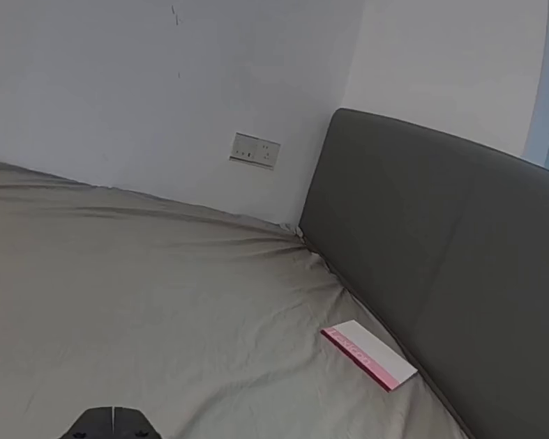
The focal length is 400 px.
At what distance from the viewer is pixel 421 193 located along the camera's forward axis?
1011 mm

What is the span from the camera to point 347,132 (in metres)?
1.383

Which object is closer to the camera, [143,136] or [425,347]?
[425,347]

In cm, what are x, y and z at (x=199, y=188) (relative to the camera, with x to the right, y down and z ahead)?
(-27.4, -11.5, 144.6)

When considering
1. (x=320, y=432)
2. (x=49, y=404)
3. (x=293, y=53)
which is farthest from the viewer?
(x=293, y=53)

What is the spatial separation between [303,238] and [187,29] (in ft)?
2.800

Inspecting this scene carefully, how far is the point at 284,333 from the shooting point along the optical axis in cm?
82.9

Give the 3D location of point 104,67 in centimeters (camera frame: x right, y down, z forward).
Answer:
(-53.2, -52.4, 118.5)

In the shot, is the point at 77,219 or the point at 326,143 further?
the point at 326,143

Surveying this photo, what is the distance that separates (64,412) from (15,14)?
125.9cm

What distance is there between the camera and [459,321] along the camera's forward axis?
2.667 feet

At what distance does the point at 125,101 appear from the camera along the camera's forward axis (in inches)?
49.08

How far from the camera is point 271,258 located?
121.4 centimetres

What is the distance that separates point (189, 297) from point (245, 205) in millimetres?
752

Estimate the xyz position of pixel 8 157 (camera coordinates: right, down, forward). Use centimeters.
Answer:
(-90.6, -23.9, 114.9)

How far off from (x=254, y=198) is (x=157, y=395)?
1.076 metres

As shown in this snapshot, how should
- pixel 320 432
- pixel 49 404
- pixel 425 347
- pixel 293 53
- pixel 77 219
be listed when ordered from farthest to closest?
pixel 293 53, pixel 77 219, pixel 425 347, pixel 320 432, pixel 49 404

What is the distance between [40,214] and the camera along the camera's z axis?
91.5 centimetres

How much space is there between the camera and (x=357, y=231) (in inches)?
48.55

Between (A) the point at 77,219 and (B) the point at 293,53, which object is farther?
(B) the point at 293,53

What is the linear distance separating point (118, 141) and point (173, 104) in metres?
0.232

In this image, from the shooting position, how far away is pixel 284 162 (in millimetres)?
1531

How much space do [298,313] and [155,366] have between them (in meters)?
0.442
